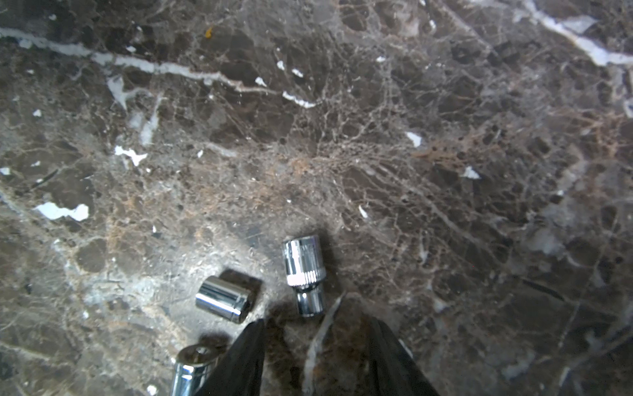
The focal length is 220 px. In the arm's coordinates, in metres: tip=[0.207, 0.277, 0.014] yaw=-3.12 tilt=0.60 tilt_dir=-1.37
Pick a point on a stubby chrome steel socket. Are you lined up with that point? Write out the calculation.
Stubby chrome steel socket: at (304, 270)
Where the gripper would land, going straight down: (315, 325)
Error right in the picture ≈ -0.003 m
Error up in the picture ≈ 0.024 m
Picture right, in the arm's axes = (cos(yaw), sin(yaw)) = (cos(-3.12), sin(-3.12)) = (-1.000, -0.022)
Picture up, in the arm's axes = (-sin(yaw), cos(yaw)) = (0.022, -1.000)
Move = error right · picture right + error up · picture up = -0.003 · (-1.000, -0.022) + 0.024 · (0.022, -1.000) = (0.004, -0.024) m
New position = tip + move = (0.207, 0.277) + (0.004, -0.024) = (0.211, 0.253) m
Distance to move = √(0.004² + (-0.024)²) = 0.024 m
Lined up (within 0.02 m)? 0.024 ≥ 0.02, so no
